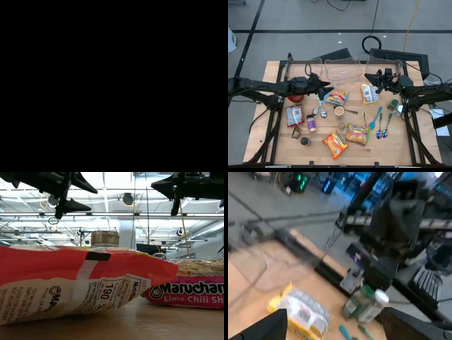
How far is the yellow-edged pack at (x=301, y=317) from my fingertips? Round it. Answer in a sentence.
From the fingertips, the distance to the yellow-edged pack at (x=301, y=317) comes to 32 cm.

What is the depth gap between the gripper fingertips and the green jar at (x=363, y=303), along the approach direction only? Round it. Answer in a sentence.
The approach-axis offset between the TCP and the green jar at (x=363, y=303) is 36 cm.

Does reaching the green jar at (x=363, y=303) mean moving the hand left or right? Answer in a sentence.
With the gripper as reference, the green jar at (x=363, y=303) sits to the right.

